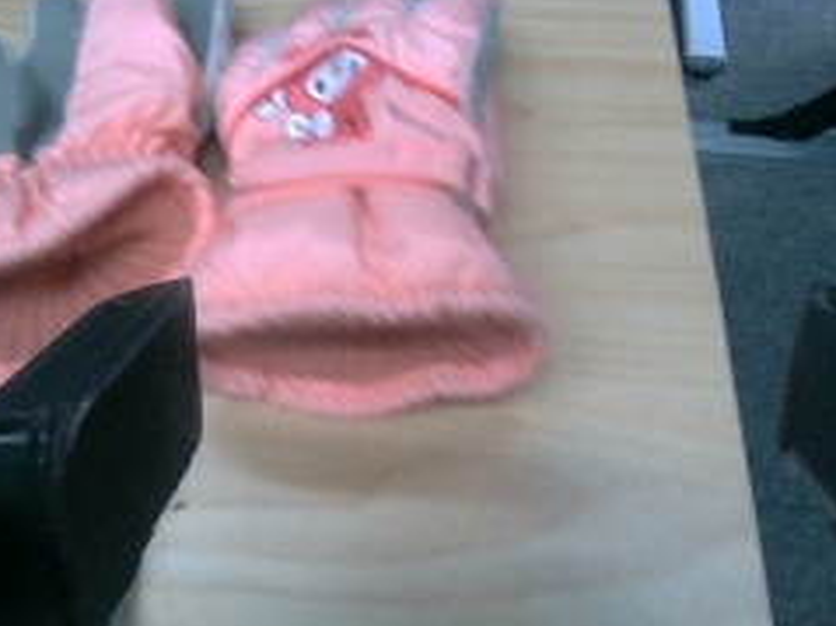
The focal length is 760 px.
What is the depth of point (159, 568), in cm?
18.8
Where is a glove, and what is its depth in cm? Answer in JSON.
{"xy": [369, 316], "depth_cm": 17.7}
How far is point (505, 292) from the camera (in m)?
0.18
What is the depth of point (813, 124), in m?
1.16
